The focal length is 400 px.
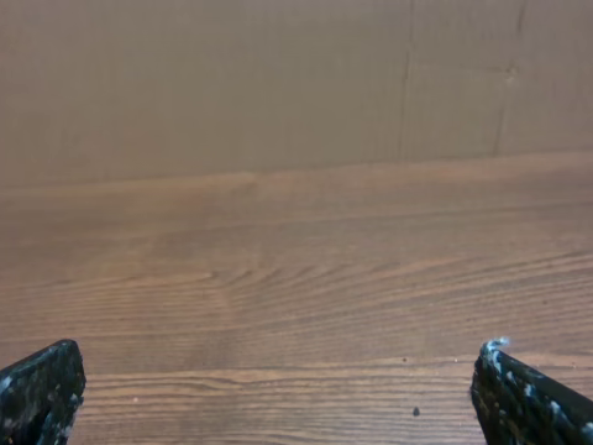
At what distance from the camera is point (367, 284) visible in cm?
37.3

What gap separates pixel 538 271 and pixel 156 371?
347 millimetres

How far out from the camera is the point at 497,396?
8.7 cm

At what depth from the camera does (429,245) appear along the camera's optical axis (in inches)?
16.66

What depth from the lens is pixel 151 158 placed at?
61.0 cm

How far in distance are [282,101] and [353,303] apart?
33.6 centimetres

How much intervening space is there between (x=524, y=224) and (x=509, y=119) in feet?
0.72

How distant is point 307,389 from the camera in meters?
0.28

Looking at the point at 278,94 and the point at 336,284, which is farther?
the point at 278,94

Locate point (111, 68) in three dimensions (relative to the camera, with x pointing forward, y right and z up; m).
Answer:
(0.546, -0.257, 0.214)

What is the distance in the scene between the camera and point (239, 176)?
606 millimetres

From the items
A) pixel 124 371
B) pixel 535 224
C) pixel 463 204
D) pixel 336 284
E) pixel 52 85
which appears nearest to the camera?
pixel 124 371

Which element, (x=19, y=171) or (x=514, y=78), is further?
(x=19, y=171)

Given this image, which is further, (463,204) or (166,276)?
(463,204)

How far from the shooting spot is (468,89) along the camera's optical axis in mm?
573

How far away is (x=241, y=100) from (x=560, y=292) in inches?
17.49

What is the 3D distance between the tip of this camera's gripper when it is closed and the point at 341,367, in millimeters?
216

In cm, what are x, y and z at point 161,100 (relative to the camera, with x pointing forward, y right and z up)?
(56.9, -19.4, 17.5)

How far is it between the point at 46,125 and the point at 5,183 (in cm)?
13.3

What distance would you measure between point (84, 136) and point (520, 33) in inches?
24.85

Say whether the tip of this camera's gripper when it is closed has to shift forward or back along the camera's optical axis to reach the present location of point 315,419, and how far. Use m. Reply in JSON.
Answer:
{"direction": "forward", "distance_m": 0.166}

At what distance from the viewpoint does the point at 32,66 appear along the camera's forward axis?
541 mm

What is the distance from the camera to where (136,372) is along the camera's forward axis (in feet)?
0.98

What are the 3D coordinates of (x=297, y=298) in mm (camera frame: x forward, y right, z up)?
(363, 0, -68)

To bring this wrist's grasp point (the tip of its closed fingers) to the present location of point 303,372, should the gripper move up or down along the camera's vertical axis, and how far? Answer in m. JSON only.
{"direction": "down", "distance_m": 0.076}

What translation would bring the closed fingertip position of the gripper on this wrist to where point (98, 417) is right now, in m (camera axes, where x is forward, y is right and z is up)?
(0.174, -0.132, -0.100)

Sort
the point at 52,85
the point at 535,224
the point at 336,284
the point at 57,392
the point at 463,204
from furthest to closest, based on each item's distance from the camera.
the point at 52,85 > the point at 463,204 > the point at 535,224 > the point at 336,284 > the point at 57,392
